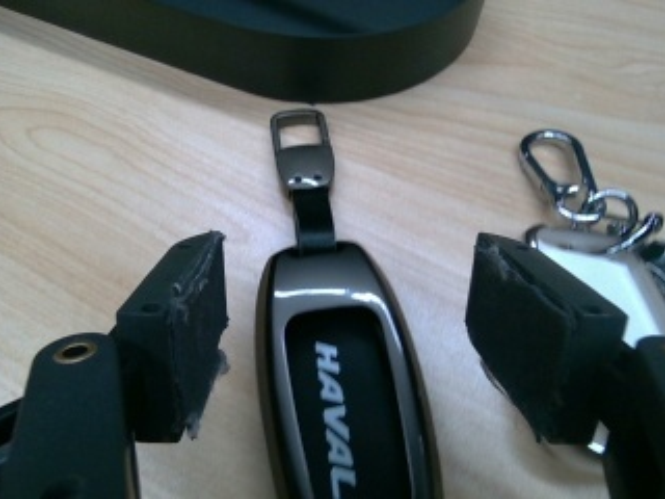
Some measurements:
direct distance the keys seen at <589, 208>–the key fob seen at <343, 375>:
99 millimeters
the table seen at <28, 134> distance from viewpoint:
171 millimeters
the keys seen at <589, 208> camera distance:
149 millimeters
the tray seen at <339, 67> / the table seen at <28, 134> distance:
124 millimeters
